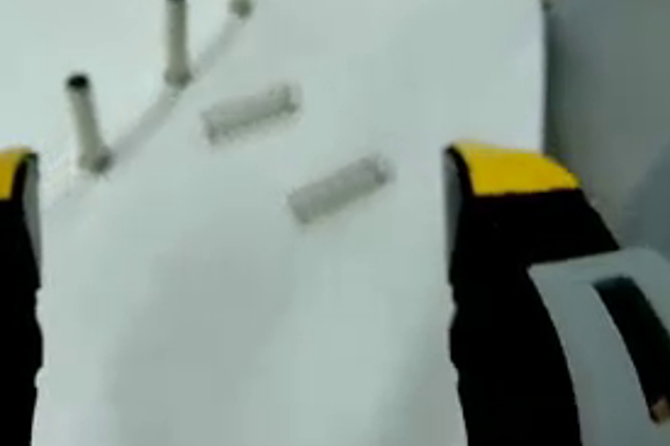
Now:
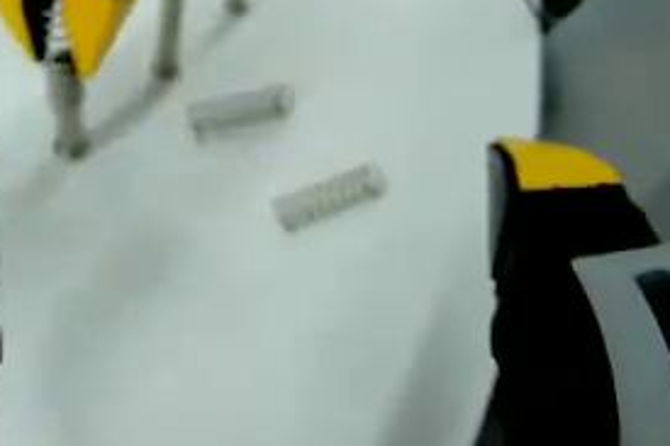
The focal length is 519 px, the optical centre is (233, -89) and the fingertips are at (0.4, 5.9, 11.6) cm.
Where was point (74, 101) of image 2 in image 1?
[94, 117]
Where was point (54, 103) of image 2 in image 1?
[76, 121]
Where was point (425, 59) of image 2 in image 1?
[428, 42]
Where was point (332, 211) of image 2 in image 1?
[344, 200]
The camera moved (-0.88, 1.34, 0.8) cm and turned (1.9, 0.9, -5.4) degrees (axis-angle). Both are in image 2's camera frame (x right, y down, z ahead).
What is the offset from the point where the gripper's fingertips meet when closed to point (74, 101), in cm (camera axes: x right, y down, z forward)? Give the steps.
Match in image 1: (94, 117)
Lens distortion: too large to triangulate
Estimated depth: about 19.7 cm
Right of the camera: about -6.6 cm
Down from the camera: about 7.8 cm
Offset = (right, down, depth) - fingertips = (-6.6, 7.8, 19.7) - (0.4, 5.9, 11.6) = (-7.0, 1.9, 8.1) cm
If I closed now, would that point be between the fingertips? no
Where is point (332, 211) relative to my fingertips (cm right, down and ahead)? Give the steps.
Match in image 1: (344, 200)
Lens distortion: too large to triangulate
Estimated depth: about 20.1 cm
Right of the camera: about 4.4 cm
Down from the camera: about 13.3 cm
Offset = (right, down, depth) - fingertips = (4.4, 13.3, 20.1) - (0.4, 5.9, 11.6) = (4.0, 7.4, 8.5) cm
If I closed now, would that point be between the fingertips? no
